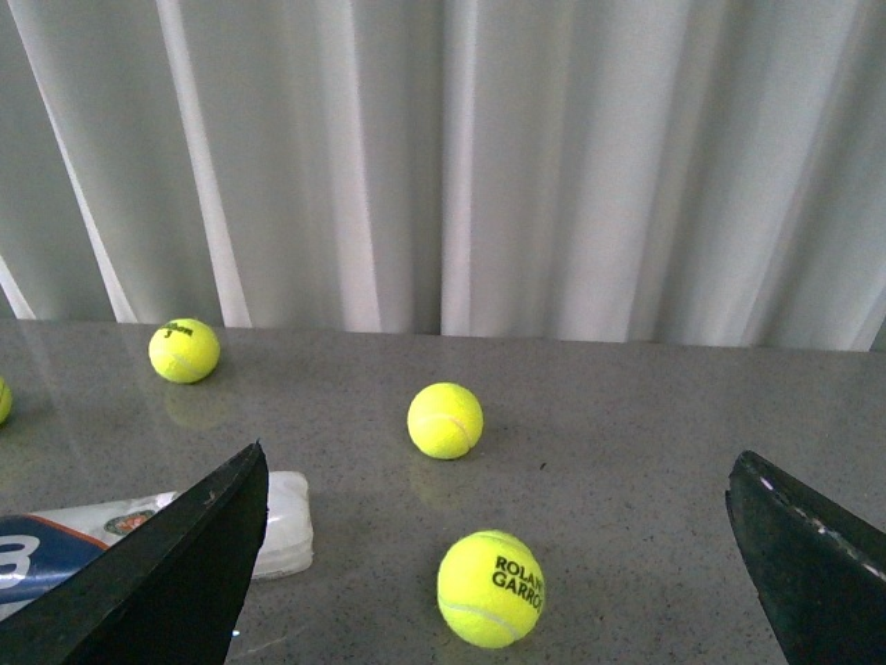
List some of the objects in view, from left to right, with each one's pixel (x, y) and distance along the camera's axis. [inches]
1. yellow tennis ball: [6, 395]; 21.2 in
2. yellow tennis ball: [184, 351]; 22.8 in
3. yellow tennis ball: [445, 420]; 18.6 in
4. yellow tennis ball: [492, 592]; 12.7 in

